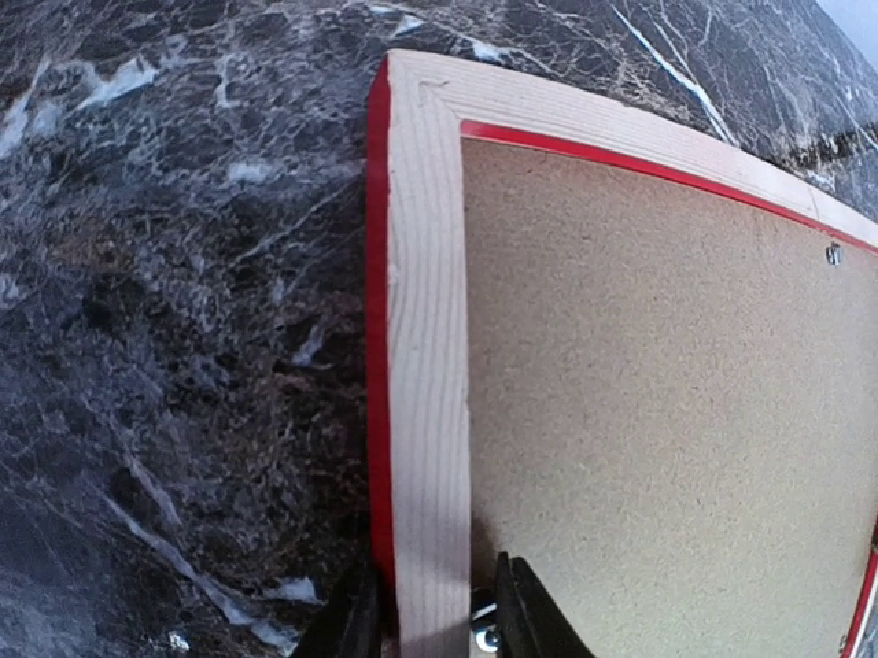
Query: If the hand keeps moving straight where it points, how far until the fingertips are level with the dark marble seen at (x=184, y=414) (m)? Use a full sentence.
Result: The approach depth from the fingertips to the dark marble seen at (x=184, y=414) is about 0.01m.
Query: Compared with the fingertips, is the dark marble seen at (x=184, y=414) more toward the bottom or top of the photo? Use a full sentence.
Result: The dark marble seen at (x=184, y=414) is nearer the top of the photo than the fingertips.
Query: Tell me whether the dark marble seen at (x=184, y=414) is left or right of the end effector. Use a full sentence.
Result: In this image, the dark marble seen at (x=184, y=414) sits on the gripper's left.
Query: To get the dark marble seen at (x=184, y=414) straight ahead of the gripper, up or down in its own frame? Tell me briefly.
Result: Move up.
